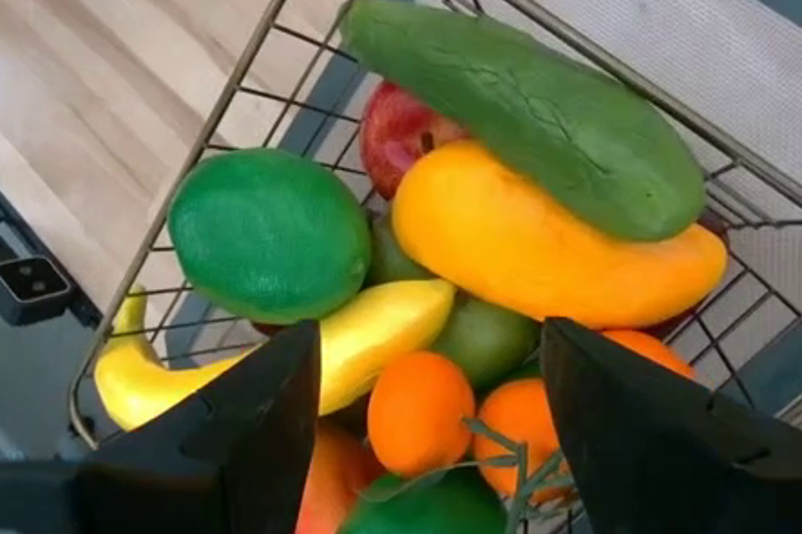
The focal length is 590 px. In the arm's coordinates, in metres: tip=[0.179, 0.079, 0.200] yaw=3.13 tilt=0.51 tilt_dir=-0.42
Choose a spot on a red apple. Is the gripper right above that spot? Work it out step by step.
Red apple: at (404, 129)
Going straight down, the gripper lands at: (536, 255)
Error right in the image ≈ -0.067 m
Error up in the image ≈ 0.041 m
Image right, in the arm's axes = (cos(yaw), sin(yaw)) = (cos(3.13), sin(3.13)) = (-1.000, 0.012)
Image up, in the arm's axes = (-sin(yaw), cos(yaw)) = (-0.012, -1.000)
Move = error right * image right + error up * image up = -0.067 * (-1.000, 0.012) + 0.041 * (-0.012, -1.000) = (0.067, -0.042) m
Target = tip + move = (0.179, 0.079) + (0.067, -0.042) = (0.246, 0.037) m
Distance to move = sqrt(0.067^2 + (-0.042)^2) = 0.079 m
Lined up (within 0.02 m)? 0.079 >= 0.02, so no
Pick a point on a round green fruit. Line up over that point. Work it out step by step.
Round green fruit: at (268, 219)
Going straight down, the gripper lands at: (536, 255)
Error right in the image ≈ -0.092 m
Error up in the image ≈ 0.008 m
Image right, in the arm's axes = (cos(yaw), sin(yaw)) = (cos(3.13), sin(3.13)) = (-1.000, 0.012)
Image up, in the arm's axes = (-sin(yaw), cos(yaw)) = (-0.012, -1.000)
Move = error right * image right + error up * image up = -0.092 * (-1.000, 0.012) + 0.008 * (-0.012, -1.000) = (0.092, -0.009) m
Target = tip + move = (0.179, 0.079) + (0.092, -0.009) = (0.271, 0.070) m
Distance to move = sqrt(0.092^2 + (-0.009)^2) = 0.092 m
Lined up before moving (within 0.02 m)? 0.092 >= 0.02, so no
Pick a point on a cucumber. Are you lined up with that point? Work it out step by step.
Cucumber: at (554, 116)
Going straight down, the gripper lands at: (536, 255)
Error right in the image ≈ 0.007 m
Error up in the image ≈ 0.043 m
Image right, in the arm's axes = (cos(yaw), sin(yaw)) = (cos(3.13), sin(3.13)) = (-1.000, 0.012)
Image up, in the arm's axes = (-sin(yaw), cos(yaw)) = (-0.012, -1.000)
Move = error right * image right + error up * image up = 0.007 * (-1.000, 0.012) + 0.043 * (-0.012, -1.000) = (-0.008, -0.043) m
Target = tip + move = (0.179, 0.079) + (-0.008, -0.043) = (0.171, 0.036) m
Distance to move = sqrt((-0.008)^2 + (-0.043)^2) = 0.044 m
Lined up (within 0.02 m)? 0.044 >= 0.02, so no
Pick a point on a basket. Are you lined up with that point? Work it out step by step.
Basket: at (782, 221)
Going straight down, the gripper lands at: (536, 255)
Error right in the image ≈ 0.084 m
Error up in the image ≈ 0.002 m
Image right, in the arm's axes = (cos(yaw), sin(yaw)) = (cos(3.13), sin(3.13)) = (-1.000, 0.012)
Image up, in the arm's axes = (-sin(yaw), cos(yaw)) = (-0.012, -1.000)
Move = error right * image right + error up * image up = 0.084 * (-1.000, 0.012) + 0.002 * (-0.012, -1.000) = (-0.084, -0.001) m
Target = tip + move = (0.179, 0.079) + (-0.084, -0.001) = (0.095, 0.078) m
Distance to move = sqrt((-0.084)^2 + (-0.001)^2) = 0.084 m
Lined up (within 0.02 m)? 0.084 >= 0.02, so no
